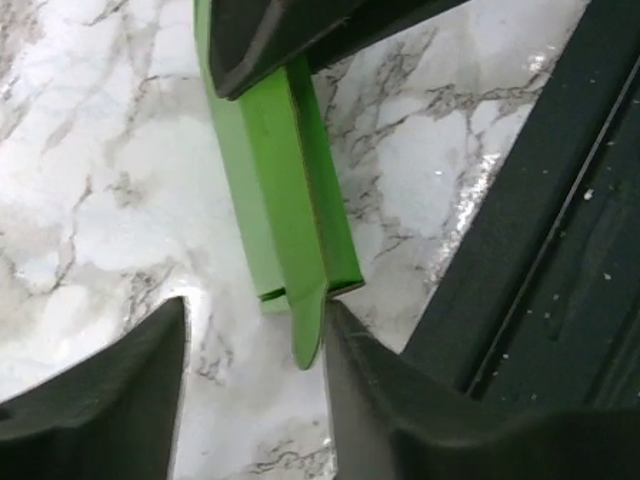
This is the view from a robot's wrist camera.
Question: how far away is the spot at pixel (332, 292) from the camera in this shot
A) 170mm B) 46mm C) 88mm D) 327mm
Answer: A

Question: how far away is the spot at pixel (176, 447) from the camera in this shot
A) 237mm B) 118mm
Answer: A

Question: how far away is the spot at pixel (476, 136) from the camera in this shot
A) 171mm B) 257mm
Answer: B

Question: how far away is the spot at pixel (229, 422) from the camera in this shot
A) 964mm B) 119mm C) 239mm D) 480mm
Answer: C

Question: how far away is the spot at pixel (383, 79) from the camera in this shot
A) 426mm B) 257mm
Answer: B

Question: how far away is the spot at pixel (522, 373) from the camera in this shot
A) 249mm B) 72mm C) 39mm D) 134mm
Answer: A

